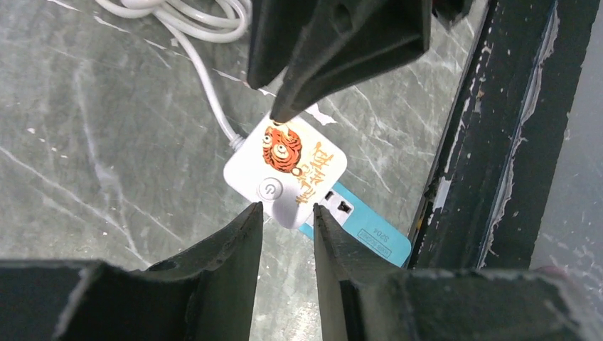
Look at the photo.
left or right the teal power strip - Right
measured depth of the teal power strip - 0.25 meters
